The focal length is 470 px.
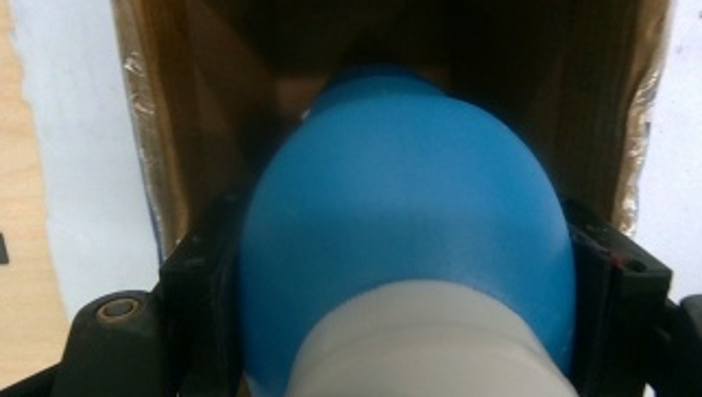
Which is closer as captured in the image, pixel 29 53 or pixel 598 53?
pixel 598 53

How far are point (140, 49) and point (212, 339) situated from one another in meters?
0.056

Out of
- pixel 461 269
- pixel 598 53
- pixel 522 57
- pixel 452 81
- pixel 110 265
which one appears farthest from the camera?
pixel 110 265

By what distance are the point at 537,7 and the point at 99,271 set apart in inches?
11.35

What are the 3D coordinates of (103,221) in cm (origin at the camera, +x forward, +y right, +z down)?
(28.7, -15.1, 1.4)

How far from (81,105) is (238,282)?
0.241 meters

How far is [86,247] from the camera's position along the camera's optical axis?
294mm

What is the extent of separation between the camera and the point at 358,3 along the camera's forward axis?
23.5cm

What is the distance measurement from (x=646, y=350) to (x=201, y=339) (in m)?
0.070

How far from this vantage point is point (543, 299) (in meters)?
0.073

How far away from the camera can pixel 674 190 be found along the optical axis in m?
0.261

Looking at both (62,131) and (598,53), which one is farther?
(62,131)

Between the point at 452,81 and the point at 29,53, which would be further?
the point at 29,53

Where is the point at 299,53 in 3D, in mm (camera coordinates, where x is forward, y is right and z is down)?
(242, -26, -75)

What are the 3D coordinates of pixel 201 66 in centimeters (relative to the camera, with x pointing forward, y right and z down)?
(12.2, -3.9, -3.4)

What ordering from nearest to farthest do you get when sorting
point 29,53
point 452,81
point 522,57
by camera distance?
point 522,57 < point 452,81 < point 29,53

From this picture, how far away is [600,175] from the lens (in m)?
0.080

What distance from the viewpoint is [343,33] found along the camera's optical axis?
23.9cm

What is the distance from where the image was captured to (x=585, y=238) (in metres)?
0.081

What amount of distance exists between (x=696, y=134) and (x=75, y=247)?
367mm

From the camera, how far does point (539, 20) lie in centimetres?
12.4

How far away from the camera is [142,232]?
0.944 ft

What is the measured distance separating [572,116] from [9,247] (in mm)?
345
